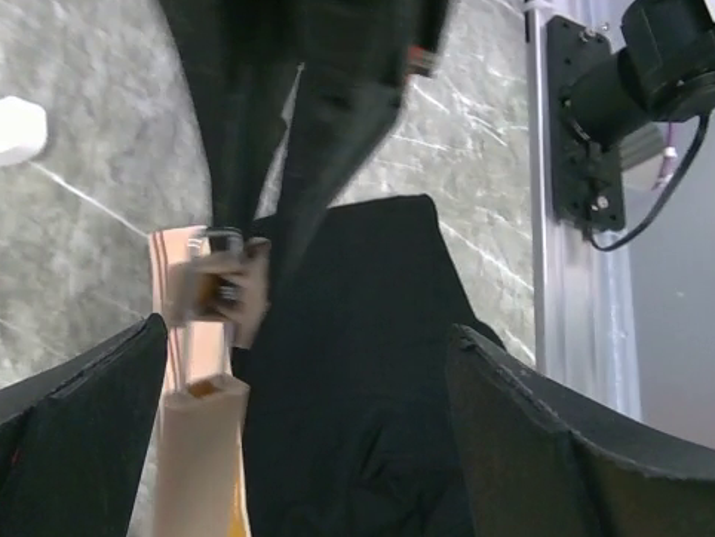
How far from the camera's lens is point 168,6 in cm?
12.8

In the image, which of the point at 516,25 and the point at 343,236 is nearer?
the point at 343,236

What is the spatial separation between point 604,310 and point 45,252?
0.396m

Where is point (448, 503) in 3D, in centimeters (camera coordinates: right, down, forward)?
(5.5, 14.2, 35.2)

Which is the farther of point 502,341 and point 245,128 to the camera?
point 502,341

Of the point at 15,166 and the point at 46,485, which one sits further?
the point at 15,166

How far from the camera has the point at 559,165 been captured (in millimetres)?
473

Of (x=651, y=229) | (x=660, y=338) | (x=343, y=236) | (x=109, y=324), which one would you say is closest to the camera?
(x=109, y=324)

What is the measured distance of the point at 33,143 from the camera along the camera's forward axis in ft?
0.960

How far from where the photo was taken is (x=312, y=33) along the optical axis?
0.123 metres

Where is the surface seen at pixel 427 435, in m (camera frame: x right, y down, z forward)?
(0.043, 0.103, 0.359)

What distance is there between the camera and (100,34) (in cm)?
34.8

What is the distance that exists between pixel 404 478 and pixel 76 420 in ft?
0.913

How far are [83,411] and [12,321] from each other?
0.743 ft

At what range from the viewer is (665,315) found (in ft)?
1.613

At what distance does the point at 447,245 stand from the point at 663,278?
0.217m

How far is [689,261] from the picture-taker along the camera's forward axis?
0.524 meters

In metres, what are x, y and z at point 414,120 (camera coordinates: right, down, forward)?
(0.042, -0.110, 0.436)

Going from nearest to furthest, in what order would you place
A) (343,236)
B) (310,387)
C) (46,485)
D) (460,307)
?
(46,485) → (310,387) → (343,236) → (460,307)

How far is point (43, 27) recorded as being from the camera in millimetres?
334

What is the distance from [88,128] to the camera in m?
0.329

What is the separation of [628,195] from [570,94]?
0.334 feet

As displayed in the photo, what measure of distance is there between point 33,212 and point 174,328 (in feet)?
0.624
